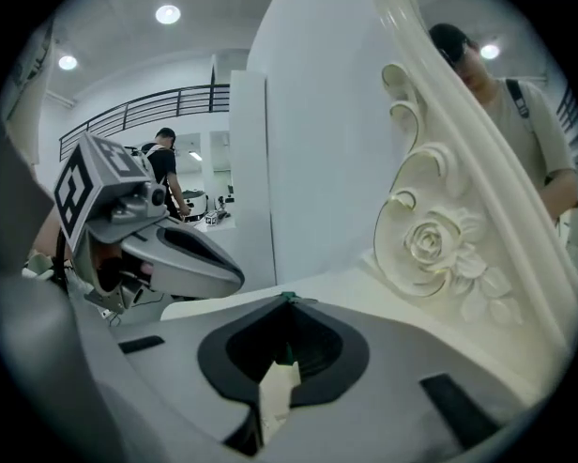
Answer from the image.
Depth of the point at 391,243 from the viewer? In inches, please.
7 in.
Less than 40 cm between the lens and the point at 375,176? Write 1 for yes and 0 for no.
1
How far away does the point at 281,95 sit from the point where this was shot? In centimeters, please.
53 cm.
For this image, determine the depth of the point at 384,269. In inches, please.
7 in.
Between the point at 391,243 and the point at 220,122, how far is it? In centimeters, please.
353 cm.
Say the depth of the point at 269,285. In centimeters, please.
118 cm.
